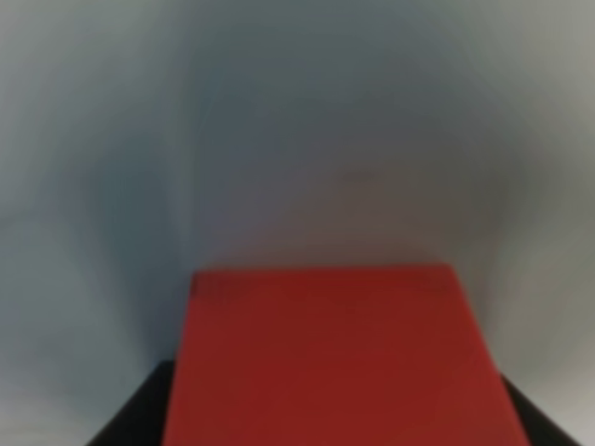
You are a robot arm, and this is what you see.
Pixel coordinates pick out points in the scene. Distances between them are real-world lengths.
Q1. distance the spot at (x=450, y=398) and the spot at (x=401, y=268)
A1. The distance is about 31 mm.

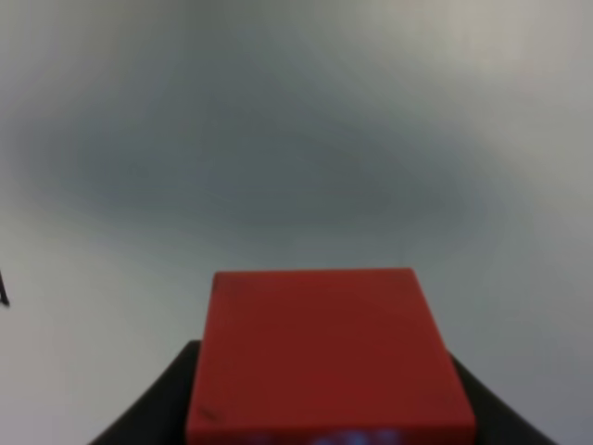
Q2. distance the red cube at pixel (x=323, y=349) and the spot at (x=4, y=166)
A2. The distance is about 152 mm.

